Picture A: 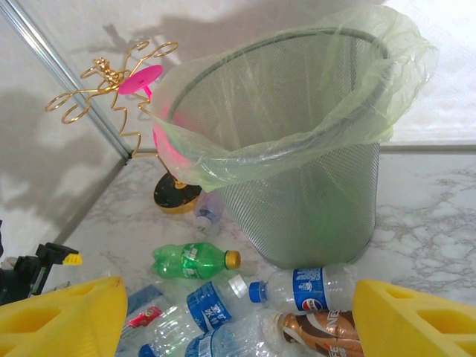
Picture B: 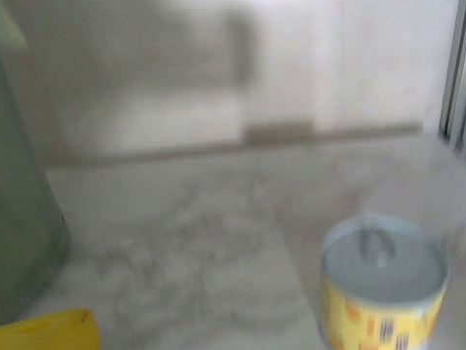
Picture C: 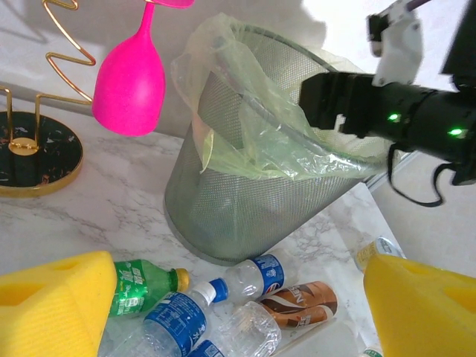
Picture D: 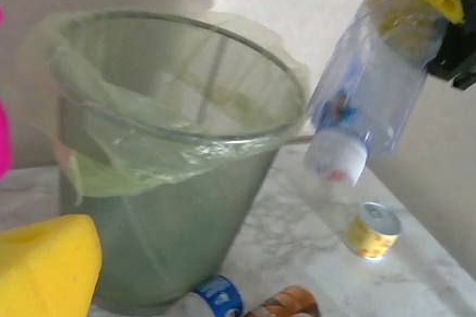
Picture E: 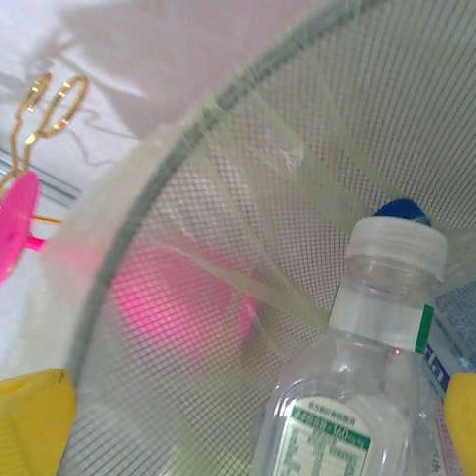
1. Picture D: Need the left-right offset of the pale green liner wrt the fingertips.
5.7 inches to the left
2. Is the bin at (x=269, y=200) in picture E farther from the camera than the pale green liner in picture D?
nope
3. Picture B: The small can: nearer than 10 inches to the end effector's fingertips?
yep
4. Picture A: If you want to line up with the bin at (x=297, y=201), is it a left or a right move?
right
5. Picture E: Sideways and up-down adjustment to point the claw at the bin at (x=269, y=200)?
0.2 inches to the right and 0.2 inches up
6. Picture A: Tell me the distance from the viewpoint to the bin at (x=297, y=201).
12.2 inches
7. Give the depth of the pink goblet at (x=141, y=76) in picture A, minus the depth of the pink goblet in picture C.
4.7 inches
